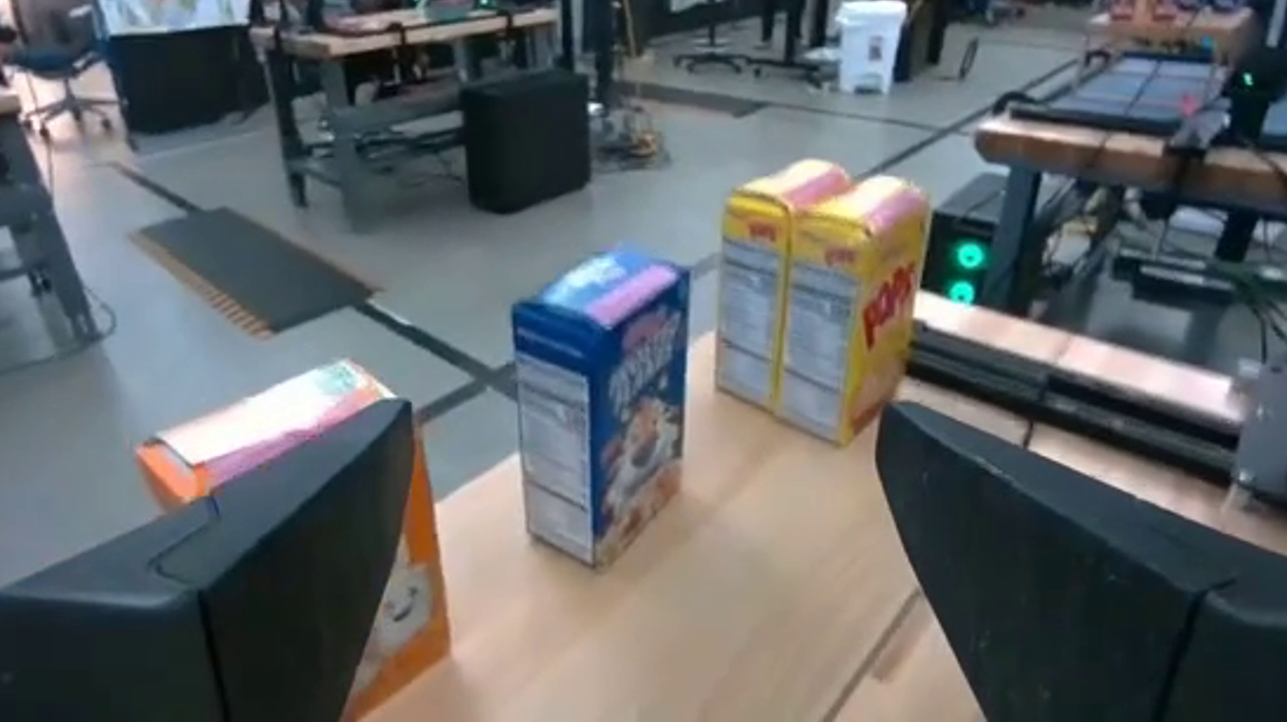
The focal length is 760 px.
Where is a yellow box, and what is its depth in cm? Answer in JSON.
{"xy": [859, 236], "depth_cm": 35.6}
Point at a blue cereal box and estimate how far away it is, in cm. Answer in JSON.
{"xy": [598, 330], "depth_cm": 28.1}
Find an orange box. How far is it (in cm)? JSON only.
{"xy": [201, 452], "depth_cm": 21.3}
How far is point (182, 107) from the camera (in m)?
4.816
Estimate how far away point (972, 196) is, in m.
2.223
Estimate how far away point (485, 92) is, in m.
3.436
